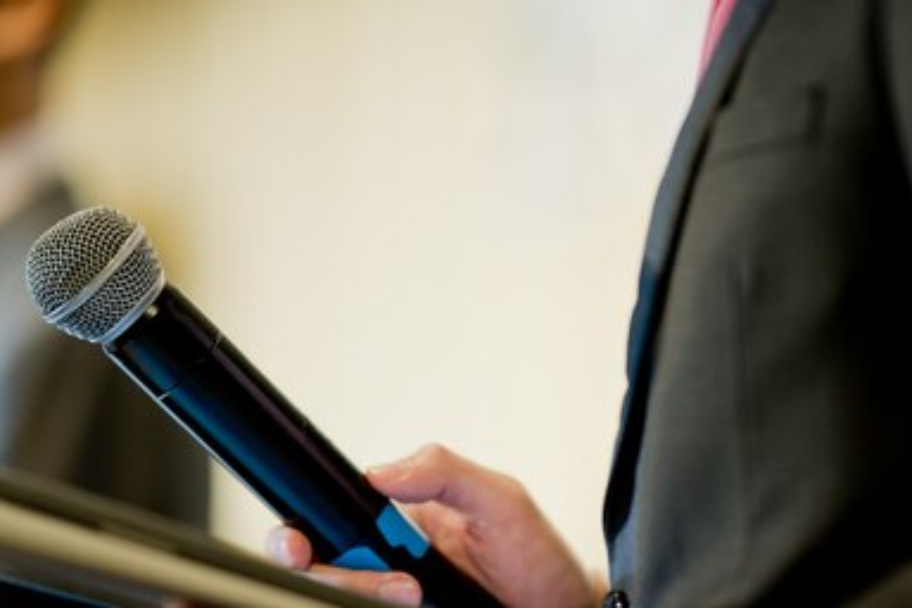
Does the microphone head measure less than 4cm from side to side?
no
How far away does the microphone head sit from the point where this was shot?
about 103.9cm
